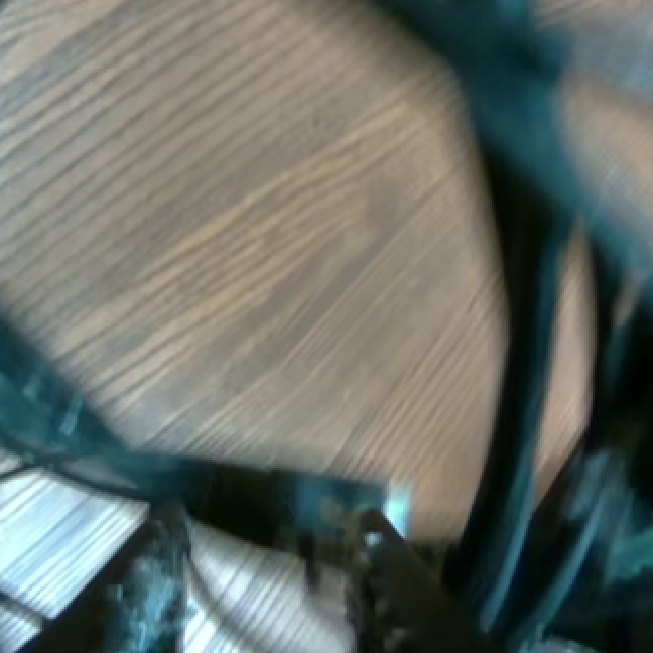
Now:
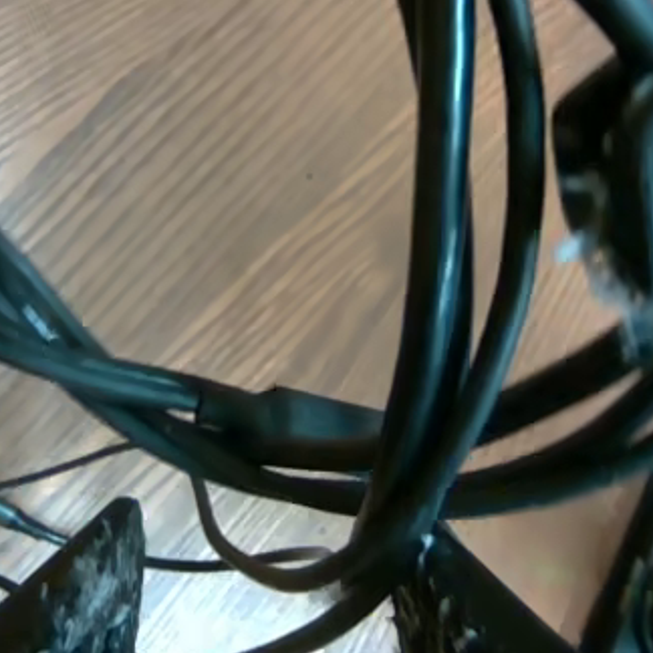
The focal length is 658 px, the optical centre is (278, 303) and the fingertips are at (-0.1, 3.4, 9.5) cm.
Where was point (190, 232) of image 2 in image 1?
[197, 149]
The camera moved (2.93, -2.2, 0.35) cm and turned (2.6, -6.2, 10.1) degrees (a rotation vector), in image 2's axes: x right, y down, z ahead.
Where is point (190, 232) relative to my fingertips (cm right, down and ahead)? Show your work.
Same point in image 1: (197, 149)
Lens distortion: small
Without the rotation = (197, 149) rotated by (-2.6, 6.2, -10.1) degrees = (246, 191)
Disparity in x = 246 - 190 = 56 px
Pixels from centre = 246 - 278 = -32 px
Depth = (focal length * move right - pixels from centre * move ahead) / disparity = (658 * 2.93 - (-32) * 0.35) / 56 = (1927.94 - (-11.2)) / 56 = 1939.14 / 56 = 34.6 cm
Right of the camera = (x - centre x) * depth / focal length = (190 - 278) * 34.6 / 658 = -4.6 cm
Down from the camera = (y - centre y) * depth / focal length = (232 - 303) * 34.6 / 658 = -3.7 cm
Offset = (right, down, depth) - fingertips = (-4.6, -3.7, 34.6) - (-0.1, 3.4, 9.5) = (-4.5, -7.1, 25.1) cm
Between the fingers? no
